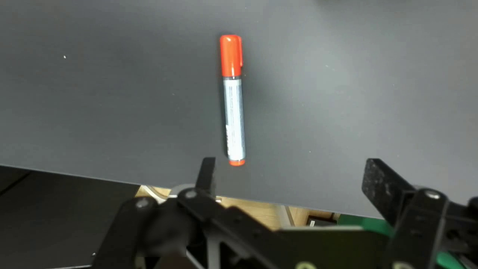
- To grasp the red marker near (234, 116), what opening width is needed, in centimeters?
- Just about 1.9 cm.
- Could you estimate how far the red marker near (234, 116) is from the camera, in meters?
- Its depth is about 0.271 m.
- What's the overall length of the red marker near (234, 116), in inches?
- About 5.1 in.
